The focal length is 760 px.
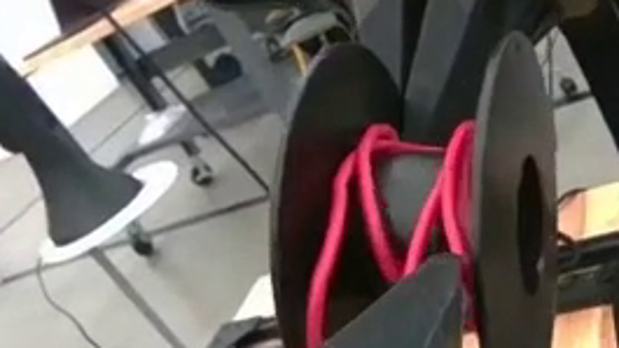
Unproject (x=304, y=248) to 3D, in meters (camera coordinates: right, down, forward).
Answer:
(0.000, 0.013, 0.134)

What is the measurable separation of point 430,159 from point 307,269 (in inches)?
1.25

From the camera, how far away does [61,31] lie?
335.4 cm

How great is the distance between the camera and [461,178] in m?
0.134

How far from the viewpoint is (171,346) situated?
2835mm

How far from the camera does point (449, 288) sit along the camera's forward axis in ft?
0.285

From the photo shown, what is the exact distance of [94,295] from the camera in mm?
3690

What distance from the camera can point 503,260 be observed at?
13.0 centimetres

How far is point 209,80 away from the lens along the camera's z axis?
3916 millimetres

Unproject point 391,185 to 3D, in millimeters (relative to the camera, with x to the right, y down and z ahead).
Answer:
(16, 2, 143)

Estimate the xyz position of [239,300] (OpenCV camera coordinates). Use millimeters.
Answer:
(-233, 452, 2860)

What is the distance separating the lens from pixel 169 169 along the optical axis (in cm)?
222.9

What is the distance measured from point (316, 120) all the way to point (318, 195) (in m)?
0.014

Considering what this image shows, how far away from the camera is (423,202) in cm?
13.7
